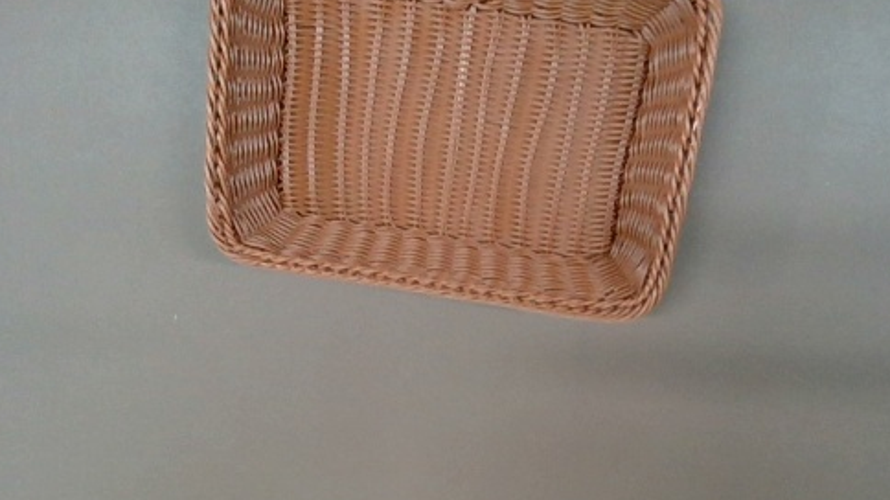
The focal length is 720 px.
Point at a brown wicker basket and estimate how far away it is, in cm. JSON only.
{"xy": [232, 140], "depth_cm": 52.4}
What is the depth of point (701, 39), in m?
0.47
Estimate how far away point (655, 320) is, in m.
0.59
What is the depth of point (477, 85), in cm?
54.5
